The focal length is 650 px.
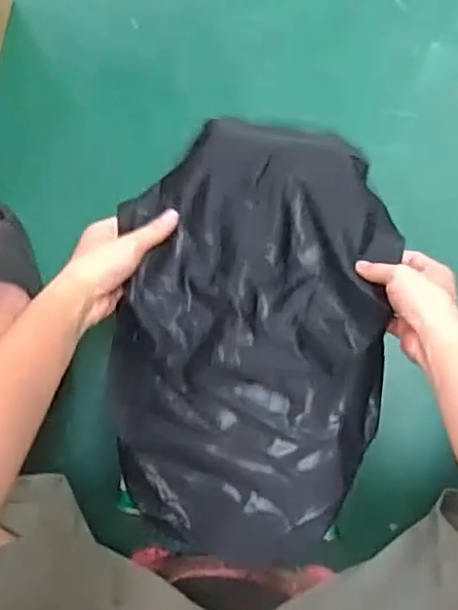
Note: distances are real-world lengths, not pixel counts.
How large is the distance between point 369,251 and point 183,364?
0.746 feet

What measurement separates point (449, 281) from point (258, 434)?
0.246 meters

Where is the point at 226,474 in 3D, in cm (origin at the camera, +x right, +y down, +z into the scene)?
(-0.2, 17.7, 67.5)

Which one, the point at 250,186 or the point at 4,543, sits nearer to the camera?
the point at 4,543

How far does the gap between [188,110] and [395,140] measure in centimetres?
30.8

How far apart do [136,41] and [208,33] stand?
0.111 meters

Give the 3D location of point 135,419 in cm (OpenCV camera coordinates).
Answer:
(-9.8, 12.0, 68.5)

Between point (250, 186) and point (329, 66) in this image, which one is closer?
point (250, 186)

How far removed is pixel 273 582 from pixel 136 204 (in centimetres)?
49.9

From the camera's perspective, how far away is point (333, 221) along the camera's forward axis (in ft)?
2.241

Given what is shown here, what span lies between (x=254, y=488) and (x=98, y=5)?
77.0 centimetres

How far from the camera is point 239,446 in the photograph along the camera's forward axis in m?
0.677

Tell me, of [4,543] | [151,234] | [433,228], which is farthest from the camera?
[433,228]

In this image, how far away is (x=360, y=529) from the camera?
87.1 cm

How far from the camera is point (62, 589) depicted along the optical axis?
1.736ft

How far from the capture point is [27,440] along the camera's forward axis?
496 mm

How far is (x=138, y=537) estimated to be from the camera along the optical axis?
91.4 centimetres

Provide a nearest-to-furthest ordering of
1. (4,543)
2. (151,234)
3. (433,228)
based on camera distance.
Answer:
1. (4,543)
2. (151,234)
3. (433,228)

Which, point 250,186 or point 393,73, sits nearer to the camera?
point 250,186

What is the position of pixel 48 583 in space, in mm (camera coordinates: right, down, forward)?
(-145, 226, 528)

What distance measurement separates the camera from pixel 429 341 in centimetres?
55.7

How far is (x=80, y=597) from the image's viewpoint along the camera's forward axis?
0.531m

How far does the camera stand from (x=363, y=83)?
947 mm
